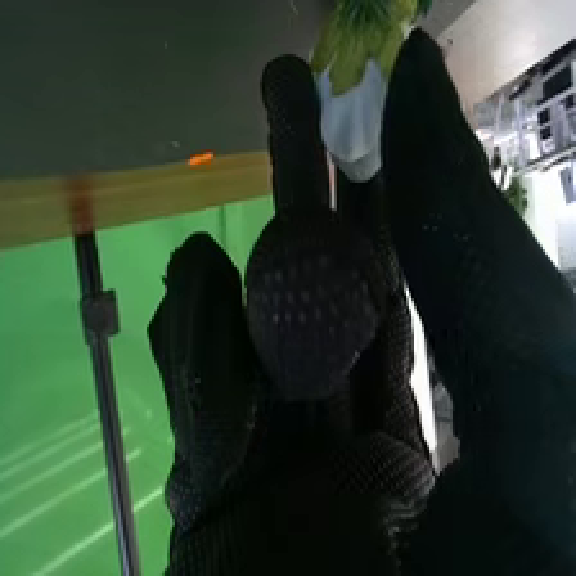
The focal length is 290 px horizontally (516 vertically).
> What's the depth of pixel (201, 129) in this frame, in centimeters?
That's 22.6 cm.
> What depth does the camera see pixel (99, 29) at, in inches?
The depth is 5.1 in.
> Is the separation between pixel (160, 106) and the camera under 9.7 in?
Yes
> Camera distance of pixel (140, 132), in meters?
I'd estimate 0.200 m.
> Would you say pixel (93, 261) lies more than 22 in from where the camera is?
No
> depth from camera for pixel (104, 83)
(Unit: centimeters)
Estimated at 15.4 cm.
